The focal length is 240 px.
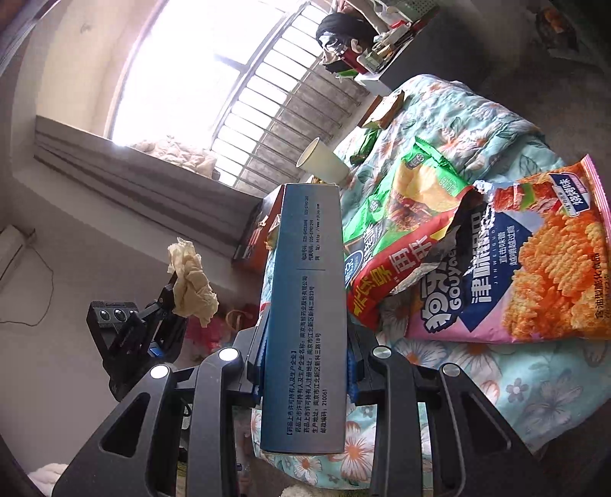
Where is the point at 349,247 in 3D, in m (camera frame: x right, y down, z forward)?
(0.062, -0.006, 0.312)

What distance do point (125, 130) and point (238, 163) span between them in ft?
4.84

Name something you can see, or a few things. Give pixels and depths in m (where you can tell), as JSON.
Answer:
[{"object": "pink snack bag", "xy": [535, 268]}, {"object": "long blue medicine box", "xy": [306, 325], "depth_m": 0.079}, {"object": "green chip bag", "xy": [405, 214], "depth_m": 0.219}]

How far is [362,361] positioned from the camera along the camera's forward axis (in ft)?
0.24

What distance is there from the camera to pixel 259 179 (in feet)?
8.32

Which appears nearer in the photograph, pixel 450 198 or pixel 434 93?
pixel 450 198

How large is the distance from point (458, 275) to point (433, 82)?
358 millimetres

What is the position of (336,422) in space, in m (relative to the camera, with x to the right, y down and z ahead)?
(0.011, 0.058, 0.064)

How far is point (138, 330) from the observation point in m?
0.18

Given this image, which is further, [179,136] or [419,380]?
[179,136]

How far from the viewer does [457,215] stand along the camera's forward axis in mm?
173

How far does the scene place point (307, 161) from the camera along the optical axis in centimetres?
40.5

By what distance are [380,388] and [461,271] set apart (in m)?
0.15

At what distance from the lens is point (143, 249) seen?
3.892 ft

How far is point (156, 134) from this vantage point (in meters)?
1.82

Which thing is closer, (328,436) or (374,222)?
(328,436)

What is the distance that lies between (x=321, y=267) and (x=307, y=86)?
235.7 cm

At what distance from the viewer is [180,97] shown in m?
1.81
